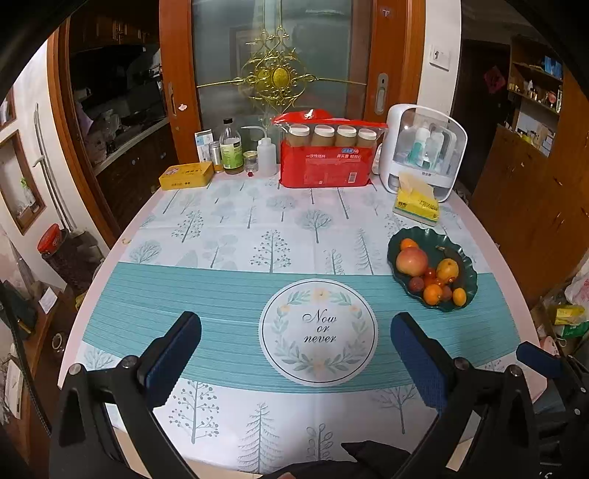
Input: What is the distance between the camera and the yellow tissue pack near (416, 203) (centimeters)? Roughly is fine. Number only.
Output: 55
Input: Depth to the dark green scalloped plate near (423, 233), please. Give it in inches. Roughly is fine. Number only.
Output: 20
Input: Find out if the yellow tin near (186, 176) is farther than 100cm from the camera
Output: No
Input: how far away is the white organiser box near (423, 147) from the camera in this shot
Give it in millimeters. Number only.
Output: 563
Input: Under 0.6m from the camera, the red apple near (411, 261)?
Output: Yes
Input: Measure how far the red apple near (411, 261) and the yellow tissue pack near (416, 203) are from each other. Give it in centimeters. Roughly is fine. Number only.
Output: 24
